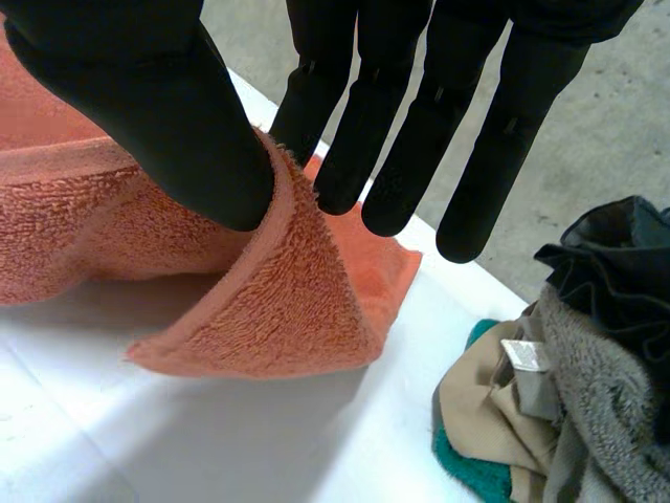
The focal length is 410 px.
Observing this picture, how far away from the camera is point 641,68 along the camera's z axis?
18.33 inches

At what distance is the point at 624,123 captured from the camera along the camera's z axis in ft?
1.615

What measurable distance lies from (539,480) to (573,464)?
1.33 inches

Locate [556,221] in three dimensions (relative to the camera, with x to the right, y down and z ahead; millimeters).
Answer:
(311, -37, 567)

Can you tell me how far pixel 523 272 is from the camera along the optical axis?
0.614 metres

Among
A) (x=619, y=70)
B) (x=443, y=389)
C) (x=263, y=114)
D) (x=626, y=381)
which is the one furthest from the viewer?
(x=263, y=114)

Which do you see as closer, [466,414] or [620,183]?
[466,414]

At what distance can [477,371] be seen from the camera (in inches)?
11.93

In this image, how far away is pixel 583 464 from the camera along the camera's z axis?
0.681 ft

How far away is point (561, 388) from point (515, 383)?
28 millimetres

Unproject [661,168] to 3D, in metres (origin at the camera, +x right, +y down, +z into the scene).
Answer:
(0.396, -0.096, 0.491)

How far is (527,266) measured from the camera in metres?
0.609

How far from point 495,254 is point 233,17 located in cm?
57.7

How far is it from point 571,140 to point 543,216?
0.345 ft

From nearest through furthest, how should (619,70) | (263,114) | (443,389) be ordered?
(443,389) → (619,70) → (263,114)

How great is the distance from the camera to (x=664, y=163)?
48.8 cm

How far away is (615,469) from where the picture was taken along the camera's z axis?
0.617 feet

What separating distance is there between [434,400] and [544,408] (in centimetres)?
9.0

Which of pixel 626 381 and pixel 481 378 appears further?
pixel 481 378

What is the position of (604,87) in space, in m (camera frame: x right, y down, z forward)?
(0.327, -0.192, 0.489)

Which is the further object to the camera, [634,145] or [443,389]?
[634,145]

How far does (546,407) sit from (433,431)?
0.081 meters

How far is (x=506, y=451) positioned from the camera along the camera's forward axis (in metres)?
0.240
